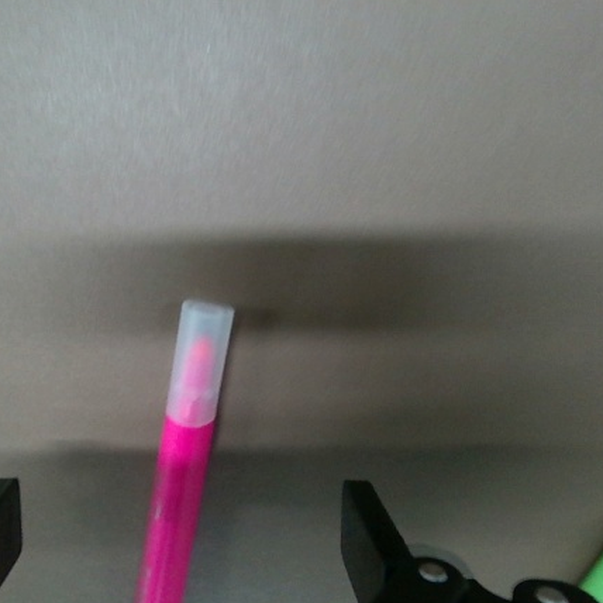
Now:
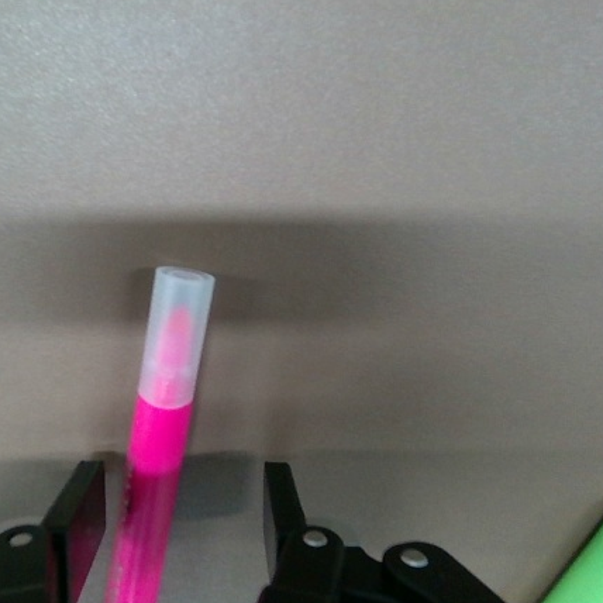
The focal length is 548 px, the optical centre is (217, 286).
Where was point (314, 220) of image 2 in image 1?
[318, 238]
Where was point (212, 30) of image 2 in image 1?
[219, 63]
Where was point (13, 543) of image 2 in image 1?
on the gripper
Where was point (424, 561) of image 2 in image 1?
on the gripper
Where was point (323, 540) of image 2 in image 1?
on the gripper
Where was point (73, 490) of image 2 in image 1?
on the gripper
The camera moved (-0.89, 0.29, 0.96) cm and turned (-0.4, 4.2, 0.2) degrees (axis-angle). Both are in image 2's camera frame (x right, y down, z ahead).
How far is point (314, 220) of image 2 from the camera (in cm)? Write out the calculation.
Match in image 1: (318, 238)
Lens distortion: small
Without the rotation = (318, 238) rotated by (0.4, -4.2, -0.2) degrees = (277, 234)
Parallax in x = 277 - 314 = -37 px
Pixels from centre = 277 - 217 = 60 px
Depth = (focal length · move right - pixels from centre · move ahead) / parallax = (548 · (-0.89) - 60 · 0.96) / (-37) = (-487.72 - 57.6) / (-37) = -545.32 / (-37) = 14.7 cm
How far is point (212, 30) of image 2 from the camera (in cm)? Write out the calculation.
Match in image 1: (219, 63)
Lens distortion: small
Without the rotation = (219, 63) rotated by (0.4, -4.2, -0.2) degrees = (178, 58)
Parallax in x = 178 - 212 = -34 px
Pixels from centre = 178 - 217 = -39 px
Depth = (focal length · move right - pixels from centre · move ahead) / parallax = (548 · (-0.89) - (-39) · 0.96) / (-34) = (-487.72 - (-37.44)) / (-34) = -450.28 / (-34) = 13.2 cm
